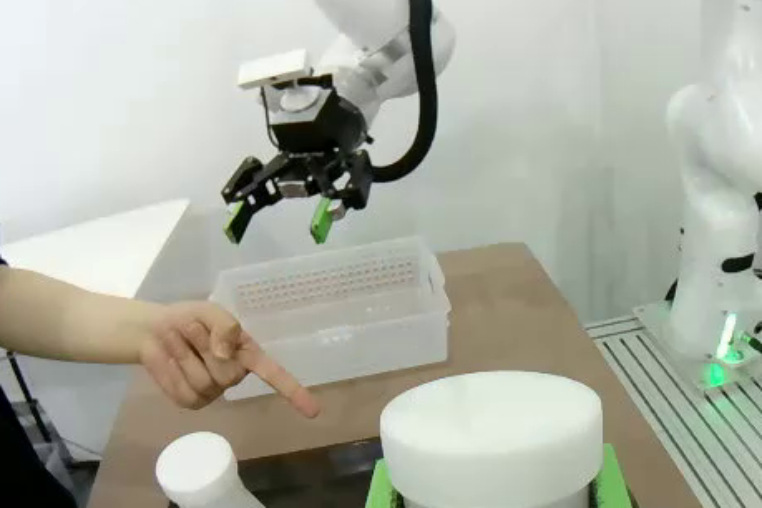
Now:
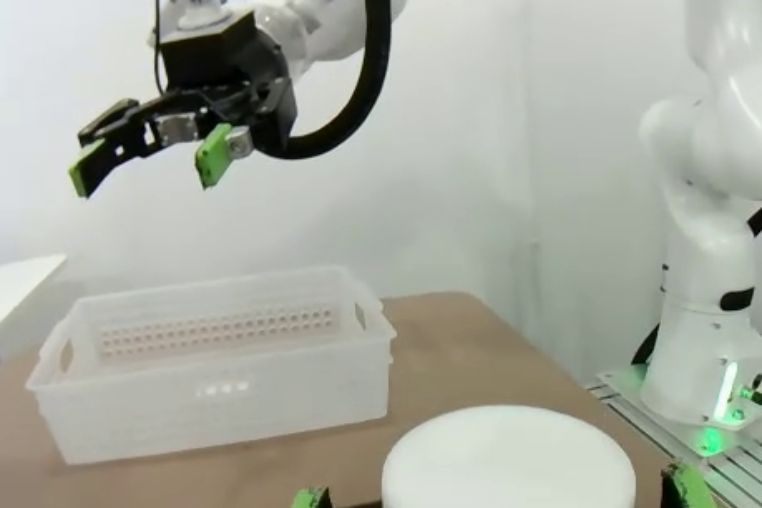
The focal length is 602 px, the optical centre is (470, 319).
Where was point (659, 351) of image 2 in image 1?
[678, 297]
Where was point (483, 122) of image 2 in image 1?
[556, 58]
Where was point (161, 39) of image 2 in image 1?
[271, 120]
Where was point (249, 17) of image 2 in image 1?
[332, 94]
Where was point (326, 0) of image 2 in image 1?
[389, 62]
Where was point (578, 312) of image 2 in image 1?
[647, 229]
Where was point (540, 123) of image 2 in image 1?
[610, 57]
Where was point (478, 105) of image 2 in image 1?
[551, 43]
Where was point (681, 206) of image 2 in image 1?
[694, 184]
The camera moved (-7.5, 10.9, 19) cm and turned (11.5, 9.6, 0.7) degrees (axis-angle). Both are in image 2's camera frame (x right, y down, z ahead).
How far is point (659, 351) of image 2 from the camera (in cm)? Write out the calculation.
Match in image 1: (678, 297)
Lens distortion: too large to triangulate
Depth by eye ≈ 75.6 cm
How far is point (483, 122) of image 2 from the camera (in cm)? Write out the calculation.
Match in image 1: (556, 58)
Lens distortion: too large to triangulate
Depth by eye ≈ 147.5 cm
